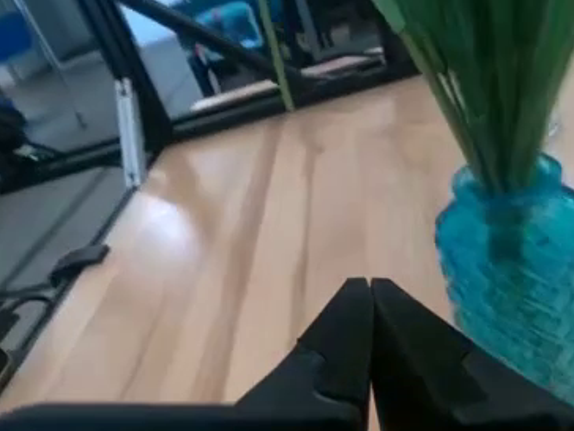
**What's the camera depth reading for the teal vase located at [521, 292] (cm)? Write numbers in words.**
sixteen centimetres

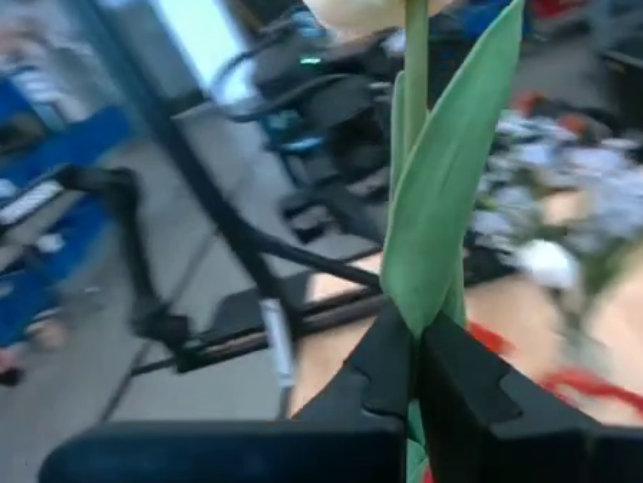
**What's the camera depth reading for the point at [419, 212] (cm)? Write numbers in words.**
nine centimetres

